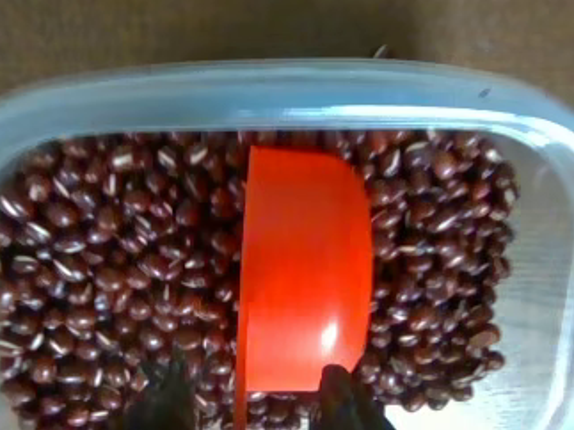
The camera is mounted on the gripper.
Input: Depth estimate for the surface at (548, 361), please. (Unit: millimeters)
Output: 233 mm
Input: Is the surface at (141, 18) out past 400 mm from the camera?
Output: No
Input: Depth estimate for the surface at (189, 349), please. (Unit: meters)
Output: 0.151 m
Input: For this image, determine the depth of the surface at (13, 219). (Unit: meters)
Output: 0.128 m
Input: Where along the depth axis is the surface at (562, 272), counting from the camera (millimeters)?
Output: 221 mm
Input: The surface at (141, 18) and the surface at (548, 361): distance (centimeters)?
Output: 19.7 cm
